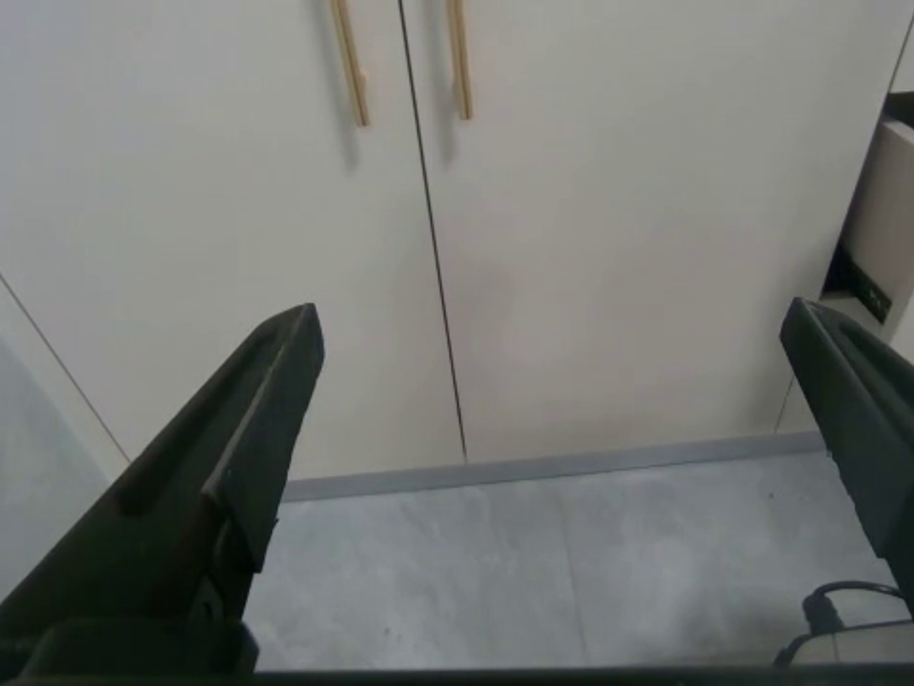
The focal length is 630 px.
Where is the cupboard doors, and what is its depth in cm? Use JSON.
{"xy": [532, 210], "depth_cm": 57.4}
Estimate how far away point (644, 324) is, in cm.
67.3
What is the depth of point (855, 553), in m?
0.792
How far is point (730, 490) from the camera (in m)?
0.869
